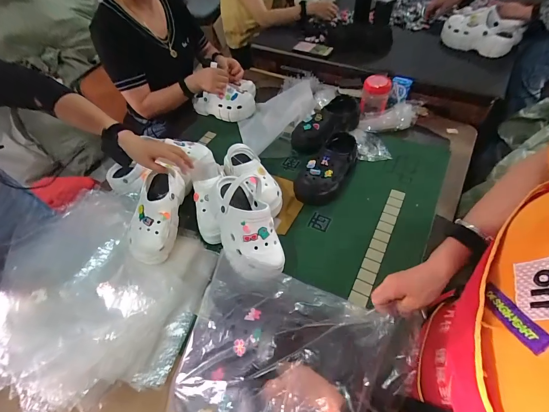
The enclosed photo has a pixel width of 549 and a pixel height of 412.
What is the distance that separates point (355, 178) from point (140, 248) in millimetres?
611

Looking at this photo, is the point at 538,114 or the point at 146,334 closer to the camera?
the point at 146,334

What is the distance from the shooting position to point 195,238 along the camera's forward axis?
766 mm

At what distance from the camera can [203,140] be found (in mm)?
1063

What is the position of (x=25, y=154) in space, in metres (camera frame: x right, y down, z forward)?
(-1.746, -0.365, 1.993)

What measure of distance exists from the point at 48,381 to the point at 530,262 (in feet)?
2.363

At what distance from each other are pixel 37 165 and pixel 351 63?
2.243 meters

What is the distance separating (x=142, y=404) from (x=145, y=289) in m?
0.213

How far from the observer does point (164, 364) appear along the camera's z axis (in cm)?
57.1

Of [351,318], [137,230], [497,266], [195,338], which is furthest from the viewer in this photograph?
[137,230]

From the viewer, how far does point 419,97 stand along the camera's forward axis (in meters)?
1.081

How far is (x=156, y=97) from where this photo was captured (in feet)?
3.560

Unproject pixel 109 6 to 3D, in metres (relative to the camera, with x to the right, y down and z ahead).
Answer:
(-0.562, -0.679, 0.966)

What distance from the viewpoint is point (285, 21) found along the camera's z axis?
158.0cm

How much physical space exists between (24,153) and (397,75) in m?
2.404

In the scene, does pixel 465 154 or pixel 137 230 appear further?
pixel 465 154

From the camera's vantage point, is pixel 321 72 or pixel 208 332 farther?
pixel 321 72

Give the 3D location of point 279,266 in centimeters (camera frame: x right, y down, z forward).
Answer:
(1.1, 13.5, 62.8)

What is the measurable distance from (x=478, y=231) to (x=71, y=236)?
904mm

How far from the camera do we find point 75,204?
2.751 feet

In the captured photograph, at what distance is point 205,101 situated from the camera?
1107 millimetres

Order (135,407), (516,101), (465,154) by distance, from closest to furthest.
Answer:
(135,407) < (465,154) < (516,101)

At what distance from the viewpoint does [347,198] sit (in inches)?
32.11
